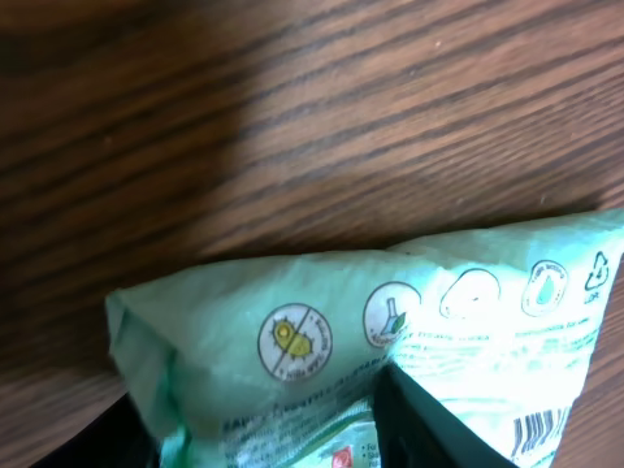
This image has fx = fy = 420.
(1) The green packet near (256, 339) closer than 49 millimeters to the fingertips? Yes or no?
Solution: yes
